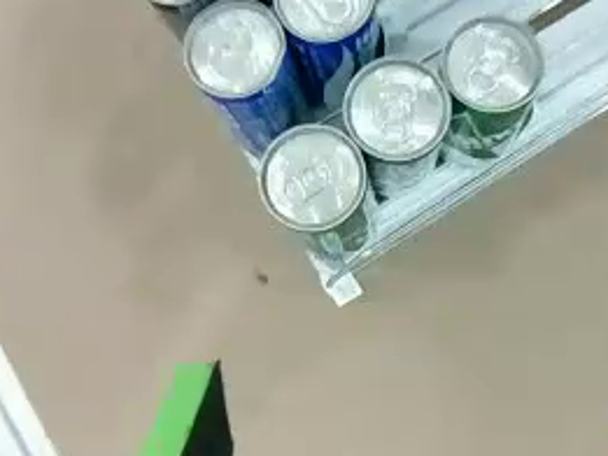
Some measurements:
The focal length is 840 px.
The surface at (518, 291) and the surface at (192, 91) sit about 25 centimeters from each other.
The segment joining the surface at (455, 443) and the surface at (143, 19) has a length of 36 centimeters.
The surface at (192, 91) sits 56 centimeters from the camera.
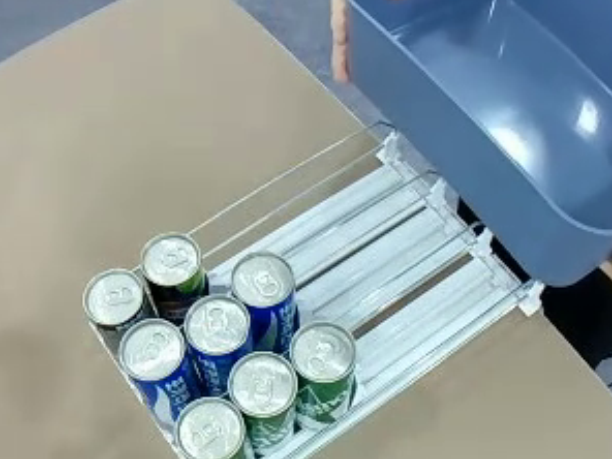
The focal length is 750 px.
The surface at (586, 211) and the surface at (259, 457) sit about 35 centimeters from each other.
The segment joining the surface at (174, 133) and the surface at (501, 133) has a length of 41 centimeters.
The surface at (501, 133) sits 59 centimeters from the camera.
